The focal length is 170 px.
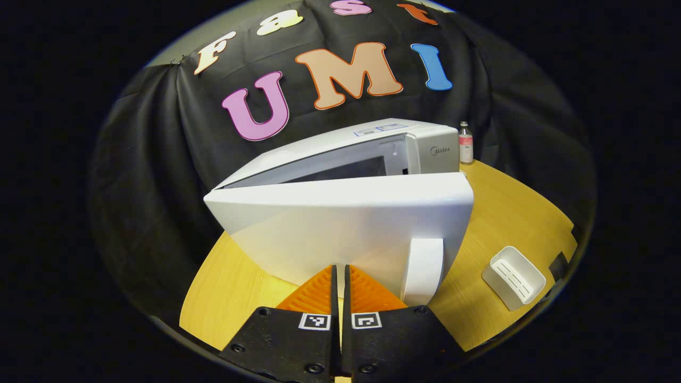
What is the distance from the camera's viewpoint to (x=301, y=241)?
15.3 centimetres

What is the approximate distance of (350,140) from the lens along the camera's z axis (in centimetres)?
22.8

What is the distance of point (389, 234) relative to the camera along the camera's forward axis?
11.1 cm

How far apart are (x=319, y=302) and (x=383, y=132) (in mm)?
243

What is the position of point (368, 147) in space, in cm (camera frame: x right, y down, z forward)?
(3.6, -7.1, 21.1)

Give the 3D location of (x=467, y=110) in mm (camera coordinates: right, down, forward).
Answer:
(570, -433, 505)

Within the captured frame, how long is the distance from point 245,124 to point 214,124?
0.593 ft

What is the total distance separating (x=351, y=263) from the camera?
0.481ft

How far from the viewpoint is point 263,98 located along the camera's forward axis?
512 millimetres

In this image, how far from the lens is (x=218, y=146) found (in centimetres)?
59.7

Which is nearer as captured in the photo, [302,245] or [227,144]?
[302,245]

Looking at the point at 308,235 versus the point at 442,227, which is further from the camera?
the point at 308,235

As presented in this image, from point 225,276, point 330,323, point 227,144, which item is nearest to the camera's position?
point 330,323

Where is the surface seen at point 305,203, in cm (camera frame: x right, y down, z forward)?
(-2.6, 0.7, 12.1)

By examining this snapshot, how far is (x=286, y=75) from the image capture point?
1.521 ft

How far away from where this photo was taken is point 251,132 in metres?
0.582

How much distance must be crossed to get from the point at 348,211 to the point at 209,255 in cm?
61.4

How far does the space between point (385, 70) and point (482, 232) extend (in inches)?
26.23

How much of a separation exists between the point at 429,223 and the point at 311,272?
163 mm

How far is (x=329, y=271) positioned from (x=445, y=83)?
0.824 m

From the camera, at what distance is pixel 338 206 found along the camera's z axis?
0.111 meters

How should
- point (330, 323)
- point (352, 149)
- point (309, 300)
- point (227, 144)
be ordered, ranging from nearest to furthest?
point (330, 323)
point (309, 300)
point (352, 149)
point (227, 144)

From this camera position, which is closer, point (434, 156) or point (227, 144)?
point (434, 156)
